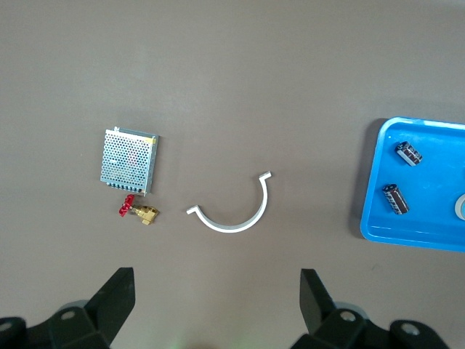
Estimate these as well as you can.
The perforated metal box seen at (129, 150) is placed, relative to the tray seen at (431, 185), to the left in this shot.
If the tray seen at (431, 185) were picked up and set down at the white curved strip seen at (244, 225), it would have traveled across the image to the left.
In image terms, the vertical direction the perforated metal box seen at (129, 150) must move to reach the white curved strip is down.
